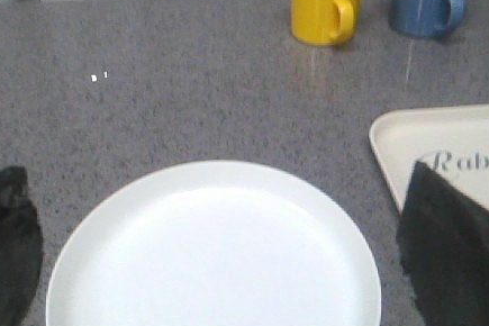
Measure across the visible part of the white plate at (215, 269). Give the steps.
Real size ≈ 18.9 cm
Edge pixels: (54, 269), (376, 269)
Apparent size = 376 − 54 = 322 px
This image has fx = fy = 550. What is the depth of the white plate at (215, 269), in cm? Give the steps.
Depth = focal length × real size / apparent size = 550 × 18.9 / 322 = 32.3 cm
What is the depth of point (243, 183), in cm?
39.3
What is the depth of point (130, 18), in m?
0.635
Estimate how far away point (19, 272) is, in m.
0.092
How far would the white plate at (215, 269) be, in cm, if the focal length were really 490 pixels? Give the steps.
Depth = focal length × real size / apparent size = 490 × 18.9 / 322 = 28.8 cm
